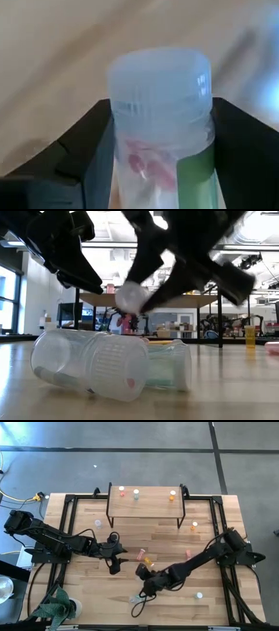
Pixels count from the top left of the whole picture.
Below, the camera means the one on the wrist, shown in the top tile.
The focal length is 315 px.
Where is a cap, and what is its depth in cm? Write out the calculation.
Pixel: (160, 87)
Endpoints: (110, 99), (210, 85)
Apparent size = √((210 − 110)² + (99 − 85)²) = 101 px
Real size ≈ 2.8 cm
Distance from the camera = focal length × real size / apparent size = 315 × 2.8 / 101 = 8.7 cm
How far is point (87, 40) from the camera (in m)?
0.167
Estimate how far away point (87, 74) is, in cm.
17.0
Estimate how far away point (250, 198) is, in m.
0.071
